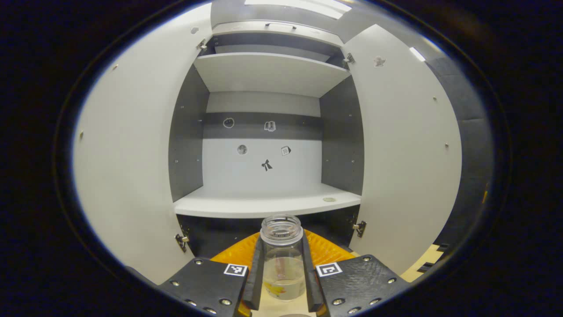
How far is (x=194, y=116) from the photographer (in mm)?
370

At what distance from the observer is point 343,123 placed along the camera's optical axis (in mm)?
431

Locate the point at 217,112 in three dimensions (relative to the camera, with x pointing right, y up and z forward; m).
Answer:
(-0.262, 0.229, 0.503)

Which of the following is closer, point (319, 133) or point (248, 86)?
point (248, 86)

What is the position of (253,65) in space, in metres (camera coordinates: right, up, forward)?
(-0.087, 0.334, 0.334)

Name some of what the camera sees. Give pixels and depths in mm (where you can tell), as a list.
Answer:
- clear plastic bottle [283,259]
- cabinet [264,204]: 317 mm

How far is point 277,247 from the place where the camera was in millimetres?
97

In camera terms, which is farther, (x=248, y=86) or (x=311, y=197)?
(x=248, y=86)

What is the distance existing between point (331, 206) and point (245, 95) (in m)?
0.562

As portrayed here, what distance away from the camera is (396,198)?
0.205 m

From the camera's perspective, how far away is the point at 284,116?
566 millimetres

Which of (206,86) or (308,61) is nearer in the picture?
(308,61)

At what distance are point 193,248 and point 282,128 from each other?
58.7 cm

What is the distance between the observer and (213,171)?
0.513 metres

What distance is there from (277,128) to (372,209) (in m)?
0.472

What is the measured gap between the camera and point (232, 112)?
0.516 meters

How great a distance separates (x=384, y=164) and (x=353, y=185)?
0.491ft

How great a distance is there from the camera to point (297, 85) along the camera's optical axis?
0.480 metres
